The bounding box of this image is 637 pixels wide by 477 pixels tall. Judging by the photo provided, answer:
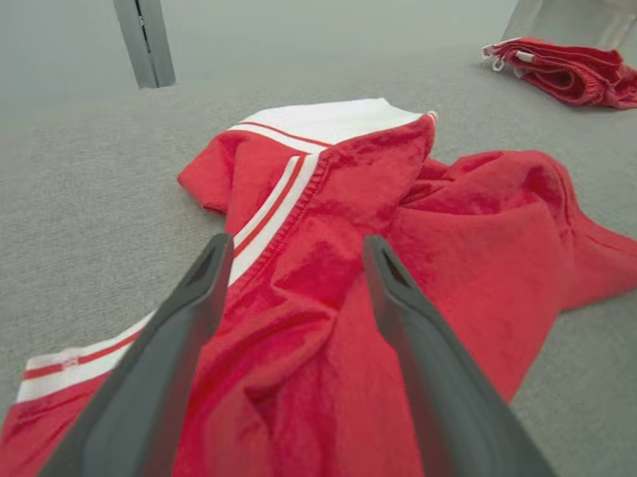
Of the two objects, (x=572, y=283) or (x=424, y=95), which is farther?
(x=424, y=95)

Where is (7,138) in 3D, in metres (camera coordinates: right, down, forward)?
(-0.270, -0.087, 0.247)

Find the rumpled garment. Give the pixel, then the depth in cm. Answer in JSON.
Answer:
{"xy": [460, 232], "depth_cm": 18.7}

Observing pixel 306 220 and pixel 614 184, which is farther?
pixel 614 184

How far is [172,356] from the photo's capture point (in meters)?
0.064

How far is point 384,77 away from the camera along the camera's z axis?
395 millimetres

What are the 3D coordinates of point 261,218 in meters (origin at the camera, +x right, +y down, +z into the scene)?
(-0.030, -0.011, 0.166)

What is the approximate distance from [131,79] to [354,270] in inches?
25.06

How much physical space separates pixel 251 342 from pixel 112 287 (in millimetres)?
88

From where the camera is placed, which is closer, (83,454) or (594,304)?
(83,454)

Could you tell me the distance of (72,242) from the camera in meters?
0.182

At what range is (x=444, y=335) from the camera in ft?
0.244

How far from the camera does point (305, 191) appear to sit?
16.9 centimetres

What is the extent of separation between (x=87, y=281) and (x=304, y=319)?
0.402ft

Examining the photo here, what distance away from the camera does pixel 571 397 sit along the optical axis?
0.180m

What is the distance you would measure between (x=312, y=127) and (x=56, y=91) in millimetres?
588

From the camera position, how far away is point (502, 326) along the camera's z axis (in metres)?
0.168

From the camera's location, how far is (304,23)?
0.664 metres
